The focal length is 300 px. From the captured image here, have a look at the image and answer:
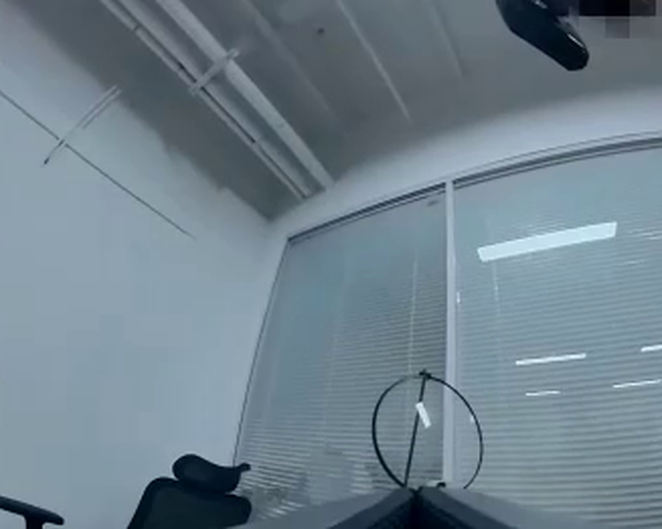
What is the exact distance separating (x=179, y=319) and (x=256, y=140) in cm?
114.3

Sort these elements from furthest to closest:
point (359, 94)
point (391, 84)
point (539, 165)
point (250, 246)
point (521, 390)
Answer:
point (359, 94) > point (250, 246) > point (391, 84) > point (539, 165) > point (521, 390)

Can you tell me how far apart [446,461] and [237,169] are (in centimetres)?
225.7

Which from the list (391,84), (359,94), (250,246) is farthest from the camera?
(359,94)

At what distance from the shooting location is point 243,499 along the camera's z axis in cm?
91.8

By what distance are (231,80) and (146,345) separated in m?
1.423

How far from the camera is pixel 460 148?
1.619m

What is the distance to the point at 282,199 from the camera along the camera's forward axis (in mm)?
2523

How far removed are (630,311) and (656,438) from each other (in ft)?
1.361

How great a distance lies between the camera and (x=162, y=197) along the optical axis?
176.7cm

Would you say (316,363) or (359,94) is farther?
(359,94)

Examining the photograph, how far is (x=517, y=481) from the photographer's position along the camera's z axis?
0.605 metres

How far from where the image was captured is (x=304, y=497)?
1002 millimetres

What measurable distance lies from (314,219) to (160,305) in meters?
1.025

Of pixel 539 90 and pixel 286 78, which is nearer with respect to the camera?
pixel 539 90

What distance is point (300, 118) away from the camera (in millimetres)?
2567

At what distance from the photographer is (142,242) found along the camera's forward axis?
1.587 m

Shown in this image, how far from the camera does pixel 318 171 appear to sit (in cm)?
213.3

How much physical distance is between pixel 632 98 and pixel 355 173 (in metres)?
1.730

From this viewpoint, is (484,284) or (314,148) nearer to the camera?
(484,284)

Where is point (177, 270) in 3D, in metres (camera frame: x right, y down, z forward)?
(-0.834, 0.008, 1.678)

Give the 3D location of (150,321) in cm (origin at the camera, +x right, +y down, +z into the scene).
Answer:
(-89.5, 23.8, 146.5)

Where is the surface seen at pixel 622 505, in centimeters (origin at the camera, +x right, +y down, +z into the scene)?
(73.0, 59.6, 38.4)
